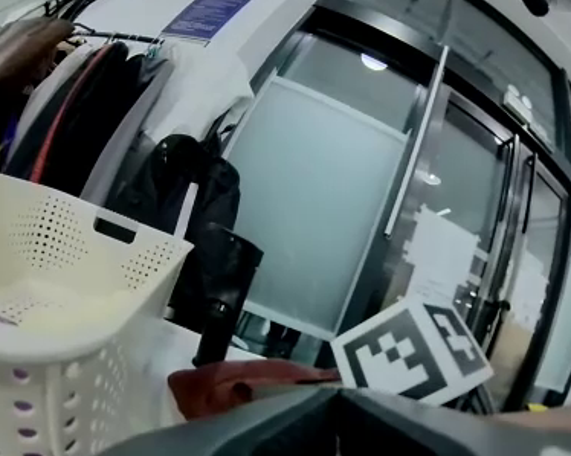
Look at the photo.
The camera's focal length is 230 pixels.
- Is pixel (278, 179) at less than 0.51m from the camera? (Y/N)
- N.
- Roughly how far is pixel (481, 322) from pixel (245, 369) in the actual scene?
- 1.516m.
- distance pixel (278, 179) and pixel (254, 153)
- 0.194m.
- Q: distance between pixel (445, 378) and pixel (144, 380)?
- 0.287m.
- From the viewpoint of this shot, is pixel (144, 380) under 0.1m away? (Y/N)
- N.
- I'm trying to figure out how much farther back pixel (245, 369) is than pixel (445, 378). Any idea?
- 0.175m.
